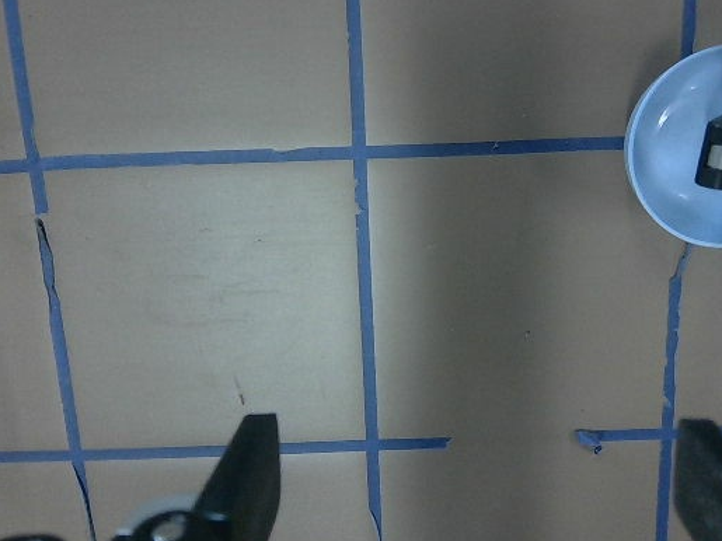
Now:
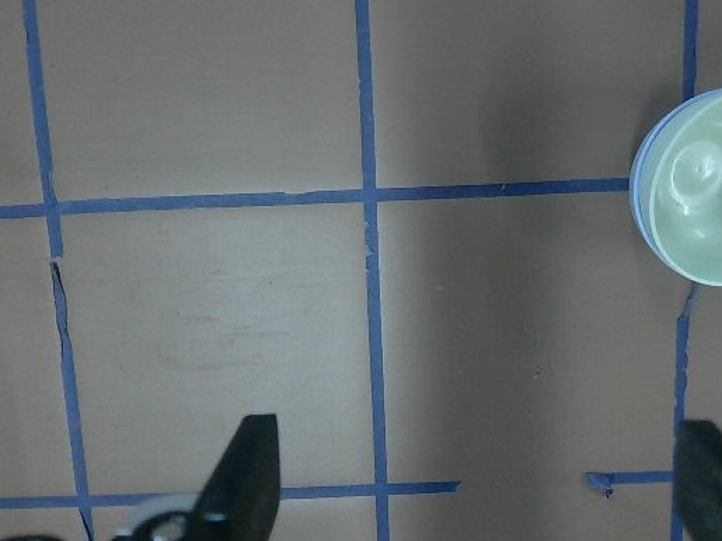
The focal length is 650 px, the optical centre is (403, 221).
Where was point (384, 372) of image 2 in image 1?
[374, 330]
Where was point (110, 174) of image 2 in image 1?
[93, 129]
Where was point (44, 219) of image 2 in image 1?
[27, 174]
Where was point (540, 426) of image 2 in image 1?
[529, 384]
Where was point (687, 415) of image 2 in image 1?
[676, 374]
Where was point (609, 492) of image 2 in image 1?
[597, 449]
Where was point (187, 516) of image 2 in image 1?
on the gripper
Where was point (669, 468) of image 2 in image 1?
[658, 428]
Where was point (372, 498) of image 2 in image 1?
[363, 453]
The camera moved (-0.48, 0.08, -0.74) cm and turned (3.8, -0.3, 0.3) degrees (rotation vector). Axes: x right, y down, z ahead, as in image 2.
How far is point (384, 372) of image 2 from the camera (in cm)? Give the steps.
Match in image 1: (374, 330)
Lens distortion: small
Corrected for the turn = (374, 330) rotated by (-3.8, 0.3, -0.3) degrees = (378, 375)
Parallax in x = 378 - 384 = -6 px, too small to triangulate
Depth by eye ≈ 51.6 cm
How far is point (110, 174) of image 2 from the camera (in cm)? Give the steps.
Match in image 1: (93, 129)
Lens distortion: small
Corrected for the turn = (93, 129) rotated by (-3.8, 0.3, -0.3) degrees = (99, 174)
Parallax in x = 99 - 110 = -11 px
Pixels from centre = 99 - 403 = -304 px
Depth = (focal length * move right - pixels from centre * move ahead) / parallax = (650 * (-0.48) - (-304) * (-0.74)) / (-11) = (-312 - 224.96) / (-11) = -536.96 / (-11) = 48.8 cm
